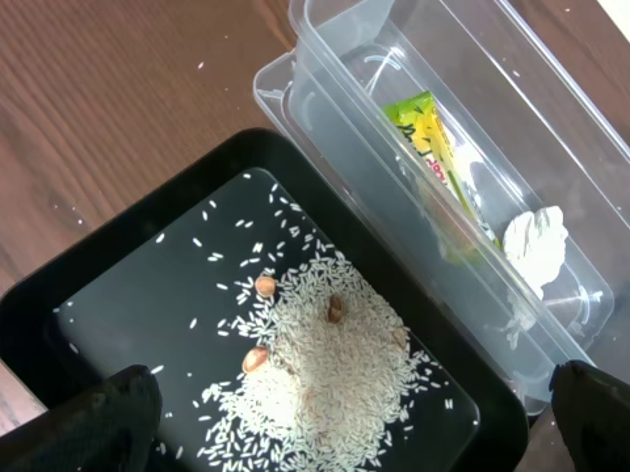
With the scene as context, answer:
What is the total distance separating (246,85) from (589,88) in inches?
14.42

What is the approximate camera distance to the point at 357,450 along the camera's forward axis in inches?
10.89

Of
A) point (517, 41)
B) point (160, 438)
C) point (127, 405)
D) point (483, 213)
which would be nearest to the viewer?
point (127, 405)

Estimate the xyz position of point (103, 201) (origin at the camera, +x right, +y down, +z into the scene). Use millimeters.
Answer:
(-135, -22, 285)

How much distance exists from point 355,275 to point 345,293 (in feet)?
0.05

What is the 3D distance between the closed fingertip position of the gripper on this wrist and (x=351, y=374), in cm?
20.3

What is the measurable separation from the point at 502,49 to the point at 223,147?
207 mm

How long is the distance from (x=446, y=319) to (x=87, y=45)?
0.31 meters

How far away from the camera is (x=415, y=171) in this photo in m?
0.23

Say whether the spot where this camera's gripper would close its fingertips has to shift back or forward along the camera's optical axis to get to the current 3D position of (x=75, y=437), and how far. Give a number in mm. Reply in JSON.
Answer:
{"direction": "back", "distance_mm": 23}

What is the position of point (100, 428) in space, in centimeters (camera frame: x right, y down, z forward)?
(-3.8, 3.4, 7.8)

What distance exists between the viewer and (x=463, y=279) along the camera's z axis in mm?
280

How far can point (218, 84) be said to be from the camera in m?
0.32

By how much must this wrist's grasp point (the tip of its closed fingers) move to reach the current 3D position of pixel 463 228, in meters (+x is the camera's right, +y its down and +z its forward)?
(0.072, -0.039, 0.129)

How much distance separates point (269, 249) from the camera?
0.30 m

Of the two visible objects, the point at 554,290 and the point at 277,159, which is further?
the point at 554,290

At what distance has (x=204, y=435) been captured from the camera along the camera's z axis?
261 mm

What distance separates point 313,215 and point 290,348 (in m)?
0.09

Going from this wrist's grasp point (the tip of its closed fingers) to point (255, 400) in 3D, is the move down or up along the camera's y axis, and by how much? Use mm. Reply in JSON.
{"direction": "down", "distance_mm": 69}

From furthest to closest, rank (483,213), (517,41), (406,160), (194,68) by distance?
(483,213)
(194,68)
(517,41)
(406,160)

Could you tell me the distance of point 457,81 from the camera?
1.132 feet

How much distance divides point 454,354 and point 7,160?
1.038 ft

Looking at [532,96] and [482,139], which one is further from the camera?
[482,139]

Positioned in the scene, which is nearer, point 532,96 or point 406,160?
point 406,160

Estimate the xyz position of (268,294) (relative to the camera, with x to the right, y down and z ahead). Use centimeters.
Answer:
(-3.0, 3.9, 28.9)

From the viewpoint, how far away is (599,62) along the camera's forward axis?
444 millimetres

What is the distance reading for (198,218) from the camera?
0.964 feet
